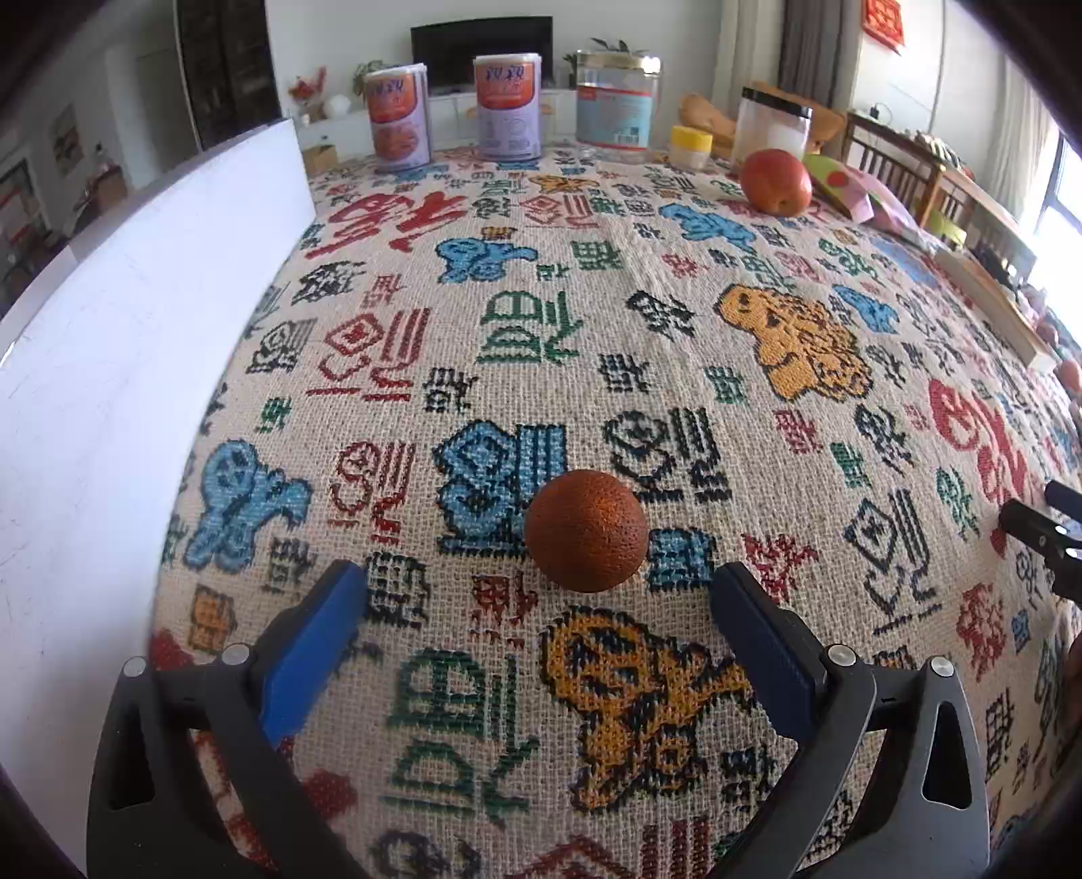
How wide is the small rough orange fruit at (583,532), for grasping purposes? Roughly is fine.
0.03 m.

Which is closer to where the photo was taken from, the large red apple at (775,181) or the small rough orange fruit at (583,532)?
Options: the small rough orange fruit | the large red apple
the small rough orange fruit

